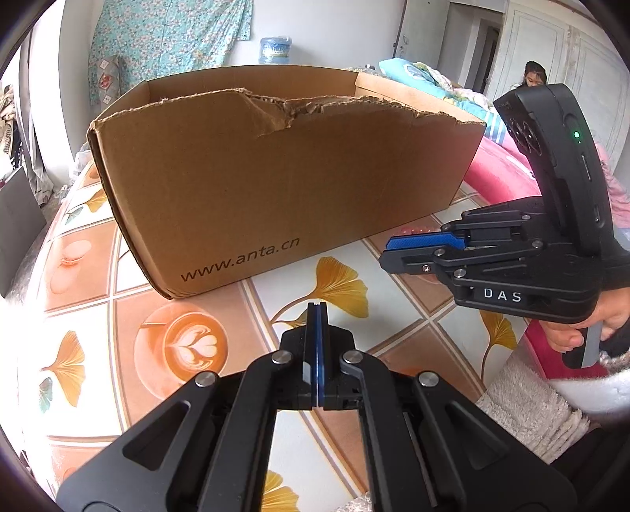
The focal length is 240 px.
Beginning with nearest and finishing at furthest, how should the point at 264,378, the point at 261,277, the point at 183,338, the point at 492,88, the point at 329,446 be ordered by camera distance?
the point at 264,378, the point at 329,446, the point at 183,338, the point at 261,277, the point at 492,88

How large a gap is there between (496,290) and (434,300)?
3.03 inches

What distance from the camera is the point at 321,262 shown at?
17.3 cm

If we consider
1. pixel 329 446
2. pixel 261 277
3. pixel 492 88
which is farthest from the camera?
pixel 492 88

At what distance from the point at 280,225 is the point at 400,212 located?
4.50 inches

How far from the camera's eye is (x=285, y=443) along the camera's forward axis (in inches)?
3.50

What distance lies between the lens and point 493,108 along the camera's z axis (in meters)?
0.715

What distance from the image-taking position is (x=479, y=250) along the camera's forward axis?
0.348ft

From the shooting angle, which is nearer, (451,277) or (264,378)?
(264,378)

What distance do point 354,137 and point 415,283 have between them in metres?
0.115

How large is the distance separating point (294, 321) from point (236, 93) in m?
0.121

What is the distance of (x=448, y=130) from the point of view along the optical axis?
0.148 meters

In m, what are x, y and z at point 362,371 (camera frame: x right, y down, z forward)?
(0.015, 0.039, 0.070)

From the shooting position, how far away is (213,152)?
84 millimetres

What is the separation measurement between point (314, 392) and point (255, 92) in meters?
0.318

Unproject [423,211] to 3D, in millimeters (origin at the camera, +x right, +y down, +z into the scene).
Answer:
(106, -39, 224)

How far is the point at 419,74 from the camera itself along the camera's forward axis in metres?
0.651

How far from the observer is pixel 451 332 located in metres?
0.144

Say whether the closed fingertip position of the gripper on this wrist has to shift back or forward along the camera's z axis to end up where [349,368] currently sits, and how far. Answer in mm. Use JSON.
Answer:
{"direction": "back", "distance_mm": 56}

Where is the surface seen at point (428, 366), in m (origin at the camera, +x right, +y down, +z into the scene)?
(0.069, 0.071, 0.126)

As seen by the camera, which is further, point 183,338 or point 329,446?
point 183,338

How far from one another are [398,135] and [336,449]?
177 millimetres

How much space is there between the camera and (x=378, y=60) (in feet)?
6.273

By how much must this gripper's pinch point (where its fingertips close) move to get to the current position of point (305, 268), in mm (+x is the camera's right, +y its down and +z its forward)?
(-8, -23, 38)

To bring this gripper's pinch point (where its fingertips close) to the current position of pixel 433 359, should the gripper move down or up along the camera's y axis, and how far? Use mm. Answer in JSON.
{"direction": "down", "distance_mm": 34}

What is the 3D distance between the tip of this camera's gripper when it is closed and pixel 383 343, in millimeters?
46
